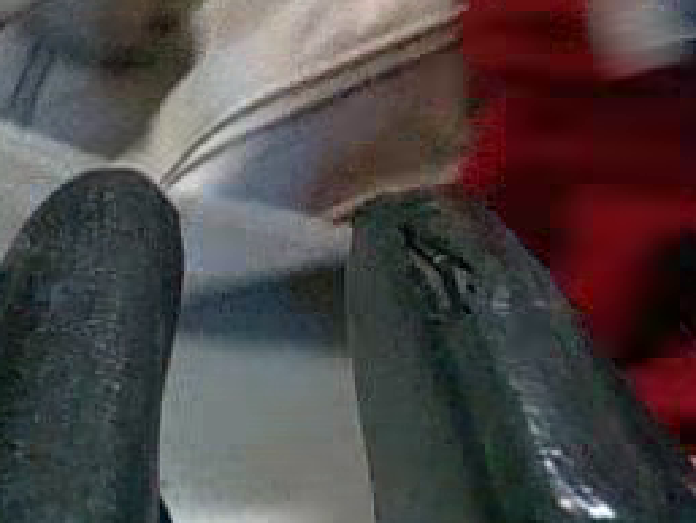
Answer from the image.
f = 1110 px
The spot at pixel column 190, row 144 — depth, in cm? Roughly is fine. 25 centimetres
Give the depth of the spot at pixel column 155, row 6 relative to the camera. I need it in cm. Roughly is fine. 29 centimetres
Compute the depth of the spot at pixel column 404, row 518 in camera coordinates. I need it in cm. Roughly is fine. 8 centimetres
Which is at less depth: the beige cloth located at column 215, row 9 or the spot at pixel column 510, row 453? the spot at pixel column 510, row 453
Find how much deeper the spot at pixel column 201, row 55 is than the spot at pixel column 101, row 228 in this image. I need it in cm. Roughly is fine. 18 centimetres
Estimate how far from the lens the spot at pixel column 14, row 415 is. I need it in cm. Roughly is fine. 6 centimetres
